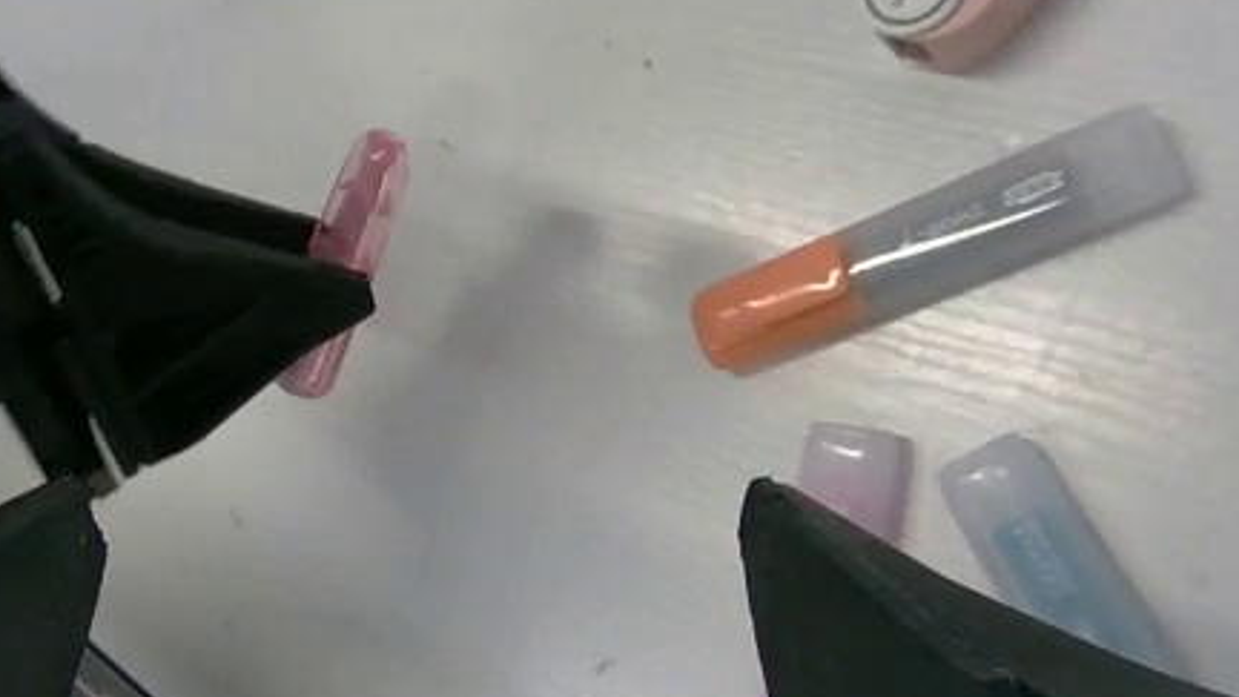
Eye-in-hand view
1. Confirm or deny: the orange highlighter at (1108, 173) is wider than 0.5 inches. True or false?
true
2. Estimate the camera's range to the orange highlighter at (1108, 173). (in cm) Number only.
25.1
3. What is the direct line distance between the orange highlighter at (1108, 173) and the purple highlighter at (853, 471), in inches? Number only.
3.5
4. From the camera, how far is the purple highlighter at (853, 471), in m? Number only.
0.281
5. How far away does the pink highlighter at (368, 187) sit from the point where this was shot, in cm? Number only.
33.0
